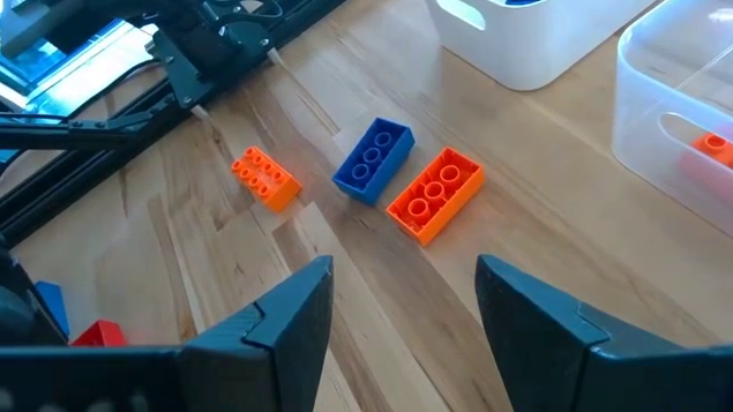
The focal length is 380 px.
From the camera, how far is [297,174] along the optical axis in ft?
1.100

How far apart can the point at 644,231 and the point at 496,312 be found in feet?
0.598

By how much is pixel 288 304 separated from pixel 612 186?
0.237 meters

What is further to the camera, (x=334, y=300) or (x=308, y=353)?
(x=334, y=300)

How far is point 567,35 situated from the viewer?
0.255 m

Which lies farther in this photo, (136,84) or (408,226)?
(136,84)

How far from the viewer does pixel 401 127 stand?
289 mm

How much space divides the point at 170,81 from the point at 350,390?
405 millimetres

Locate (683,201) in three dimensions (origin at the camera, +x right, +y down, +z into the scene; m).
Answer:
(0.185, -0.003, 0.212)

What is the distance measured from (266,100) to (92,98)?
330 millimetres

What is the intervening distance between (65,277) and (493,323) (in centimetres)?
44.5

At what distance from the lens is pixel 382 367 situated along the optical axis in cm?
23.0

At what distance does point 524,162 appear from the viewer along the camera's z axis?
10.39 inches

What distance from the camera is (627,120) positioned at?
207 millimetres

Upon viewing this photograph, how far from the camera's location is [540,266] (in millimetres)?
226

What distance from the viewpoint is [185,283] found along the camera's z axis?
0.320m

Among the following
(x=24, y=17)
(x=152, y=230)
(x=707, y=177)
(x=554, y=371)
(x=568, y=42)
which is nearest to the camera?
(x=554, y=371)

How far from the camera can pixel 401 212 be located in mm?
261

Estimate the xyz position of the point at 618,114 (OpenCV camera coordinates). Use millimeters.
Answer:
(147, -53, 214)

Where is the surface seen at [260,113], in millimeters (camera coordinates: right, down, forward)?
(-112, -98, 397)

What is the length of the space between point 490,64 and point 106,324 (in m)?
0.376

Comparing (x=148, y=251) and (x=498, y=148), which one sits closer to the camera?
(x=498, y=148)

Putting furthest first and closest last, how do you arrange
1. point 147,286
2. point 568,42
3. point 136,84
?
point 136,84, point 147,286, point 568,42
